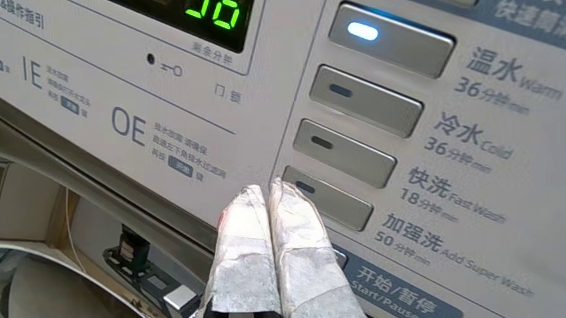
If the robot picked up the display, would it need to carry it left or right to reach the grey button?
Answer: right
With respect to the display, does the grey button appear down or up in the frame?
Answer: down
